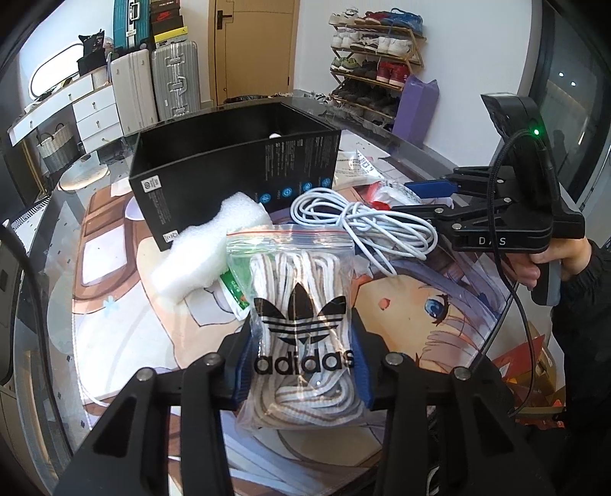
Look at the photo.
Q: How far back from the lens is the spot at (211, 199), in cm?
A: About 16.8 cm from the camera.
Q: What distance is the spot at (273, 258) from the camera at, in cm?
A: Estimated at 12.3 cm.
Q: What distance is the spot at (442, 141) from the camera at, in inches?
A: Looks like 49.0 in.
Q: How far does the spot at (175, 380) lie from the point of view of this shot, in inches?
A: Maybe 2.6 in.
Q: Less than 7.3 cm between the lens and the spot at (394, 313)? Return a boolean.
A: false
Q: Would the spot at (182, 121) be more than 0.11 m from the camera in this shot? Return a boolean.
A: true
